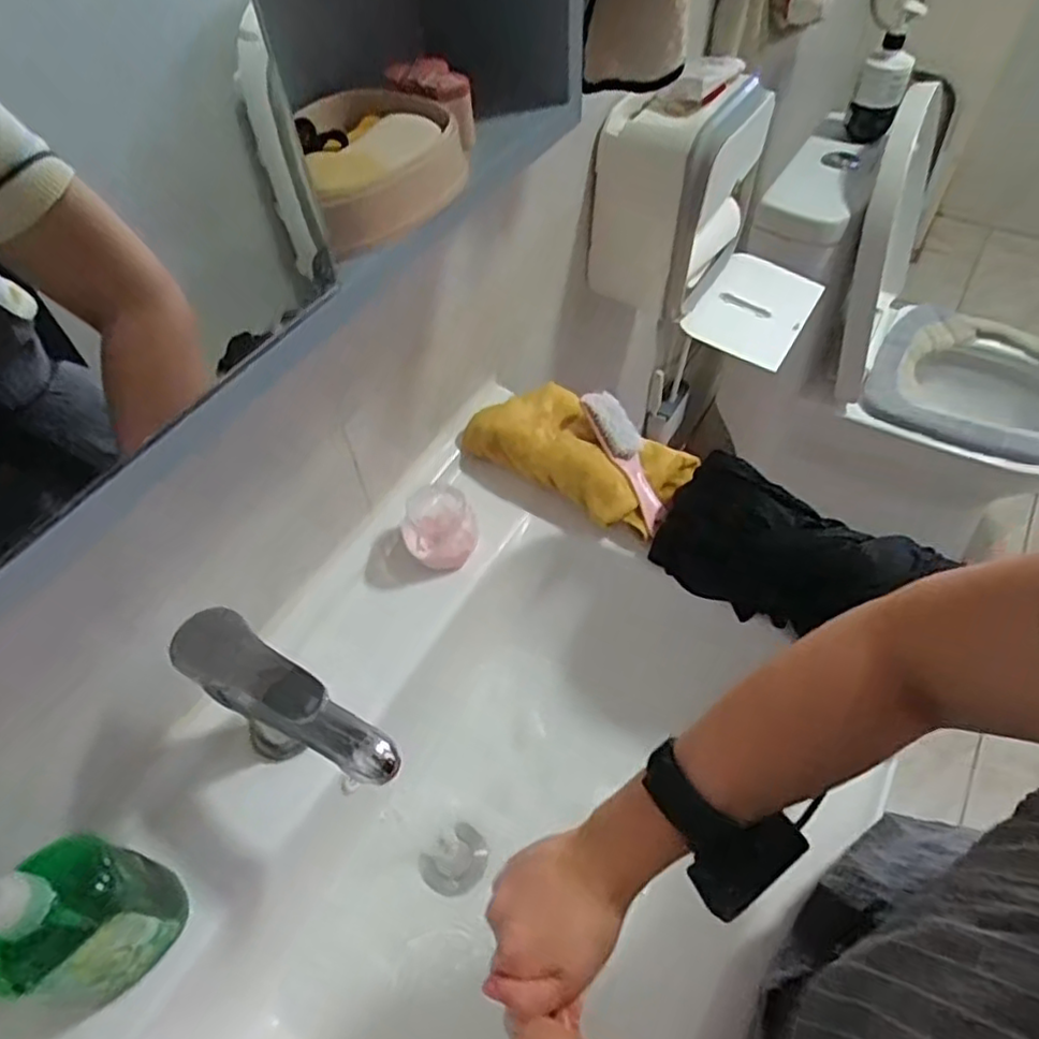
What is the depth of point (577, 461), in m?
0.65
